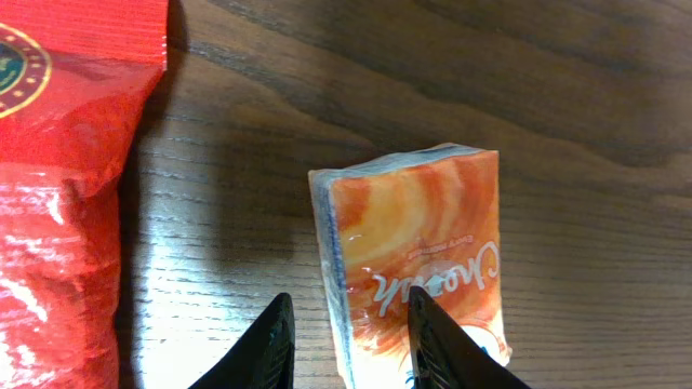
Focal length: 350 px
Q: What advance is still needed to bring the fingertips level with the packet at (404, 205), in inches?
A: roughly 0.4 inches
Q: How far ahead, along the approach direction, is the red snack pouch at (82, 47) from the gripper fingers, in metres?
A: roughly 0.013 metres
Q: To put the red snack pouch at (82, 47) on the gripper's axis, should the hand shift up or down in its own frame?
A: up
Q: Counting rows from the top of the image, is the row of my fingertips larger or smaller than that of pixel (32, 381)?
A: smaller
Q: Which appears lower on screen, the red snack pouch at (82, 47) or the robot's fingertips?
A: the robot's fingertips
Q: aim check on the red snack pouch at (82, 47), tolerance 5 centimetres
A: no
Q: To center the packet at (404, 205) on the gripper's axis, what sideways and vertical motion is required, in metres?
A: right: 0.016 metres, up: 0.030 metres
